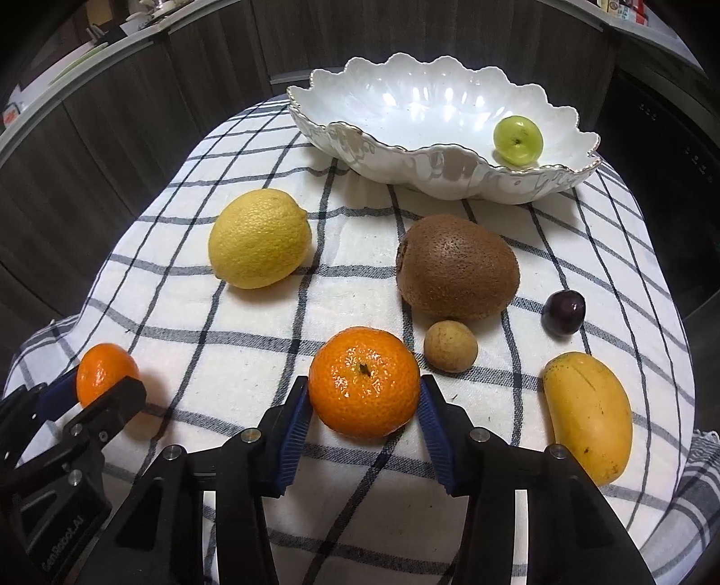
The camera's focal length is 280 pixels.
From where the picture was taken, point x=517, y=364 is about 0.134 m away.
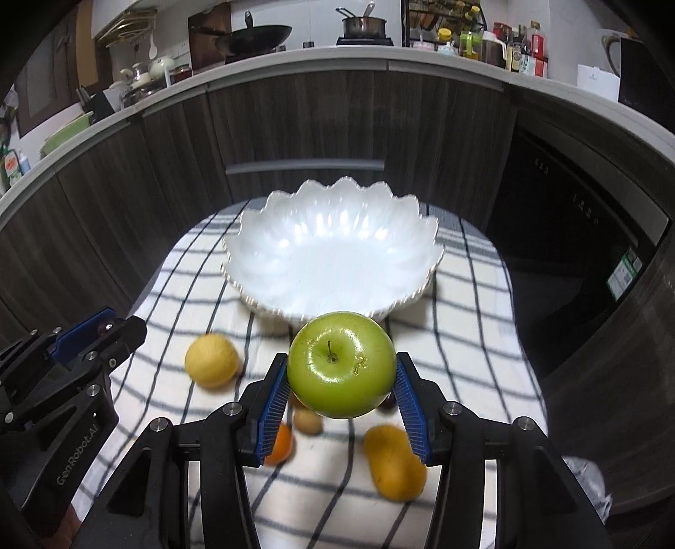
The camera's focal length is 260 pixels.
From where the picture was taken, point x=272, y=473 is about 0.194 m away.
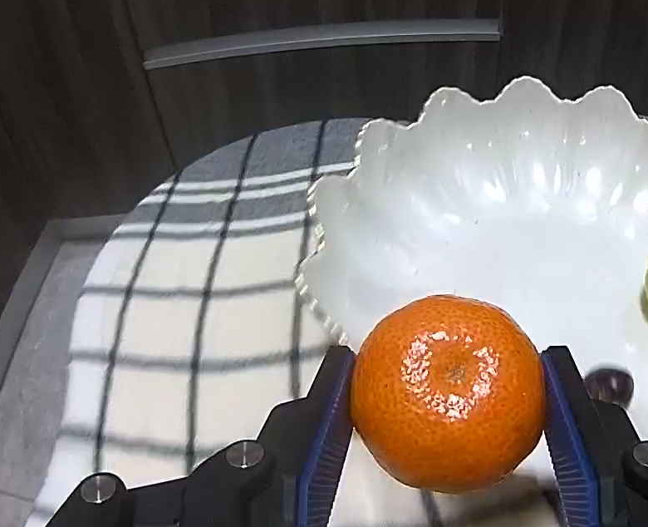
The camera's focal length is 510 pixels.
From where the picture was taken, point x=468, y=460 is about 0.095 m away.
